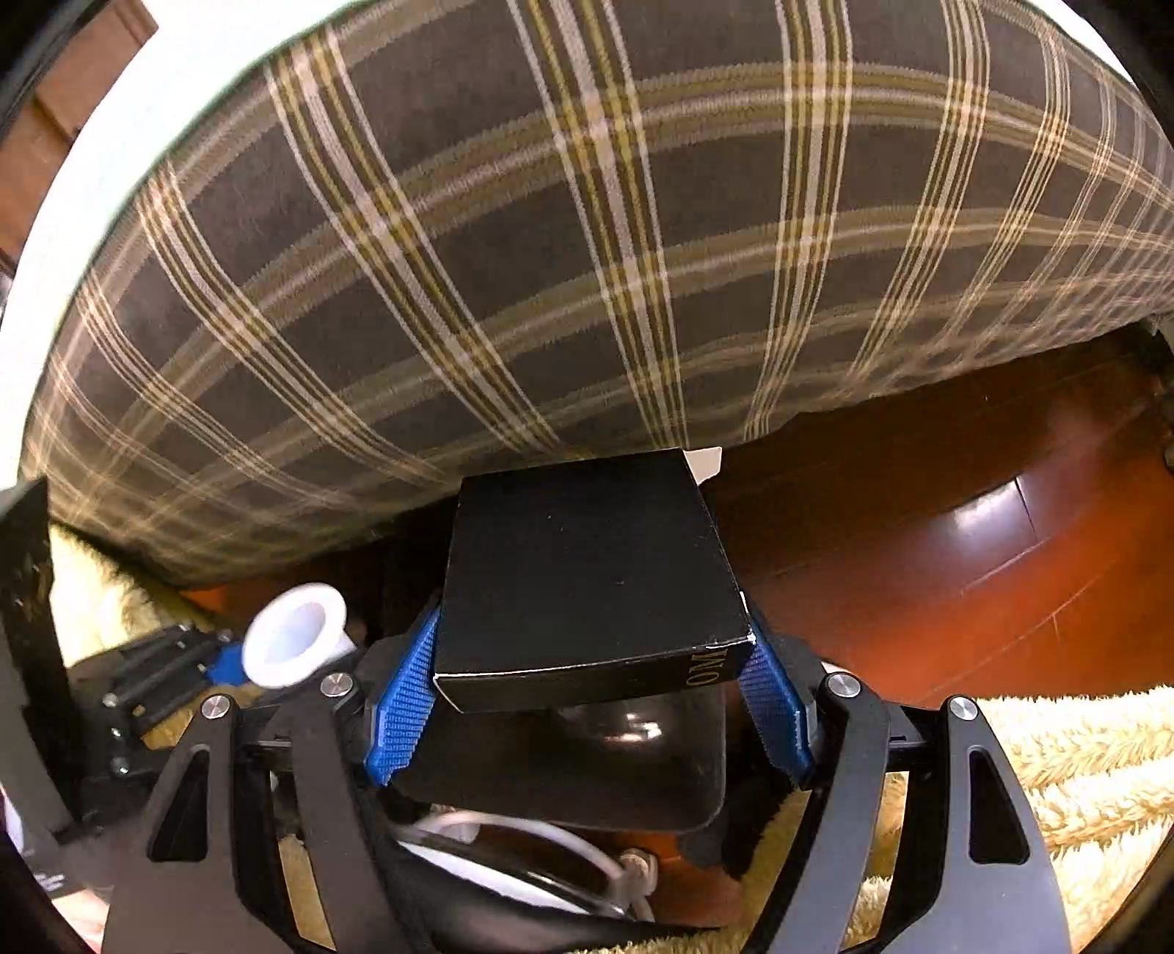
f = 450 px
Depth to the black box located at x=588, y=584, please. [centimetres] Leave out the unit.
10.3
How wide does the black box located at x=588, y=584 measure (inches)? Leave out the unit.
2.7
